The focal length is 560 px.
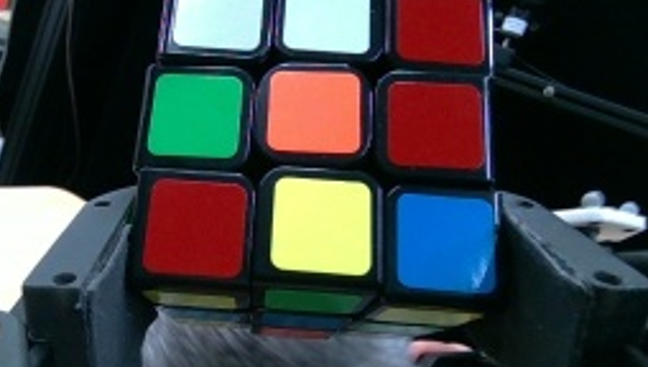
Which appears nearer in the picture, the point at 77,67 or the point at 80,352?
the point at 80,352

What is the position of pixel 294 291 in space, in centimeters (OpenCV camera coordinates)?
(-0.4, 1.6, 8.1)

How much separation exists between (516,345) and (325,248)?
0.107 ft

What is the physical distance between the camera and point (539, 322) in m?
0.079

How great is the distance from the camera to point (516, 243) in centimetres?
8.5

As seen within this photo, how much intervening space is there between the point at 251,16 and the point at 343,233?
40 mm

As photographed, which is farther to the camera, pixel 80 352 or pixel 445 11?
pixel 445 11

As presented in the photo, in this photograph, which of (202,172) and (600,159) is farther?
(600,159)

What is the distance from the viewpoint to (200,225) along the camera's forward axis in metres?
0.084

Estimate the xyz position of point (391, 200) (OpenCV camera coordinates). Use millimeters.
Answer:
(10, 3, 85)

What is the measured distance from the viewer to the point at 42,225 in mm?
534

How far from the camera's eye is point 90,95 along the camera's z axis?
4.873 ft

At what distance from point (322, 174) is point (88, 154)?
5.164 ft

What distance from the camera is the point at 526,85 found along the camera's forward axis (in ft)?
3.722

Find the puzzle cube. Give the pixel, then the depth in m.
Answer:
[320, 154], 0.087 m

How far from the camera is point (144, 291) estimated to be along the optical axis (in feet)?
0.277

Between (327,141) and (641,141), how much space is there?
43.96 inches

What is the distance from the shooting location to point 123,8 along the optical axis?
147.5 cm
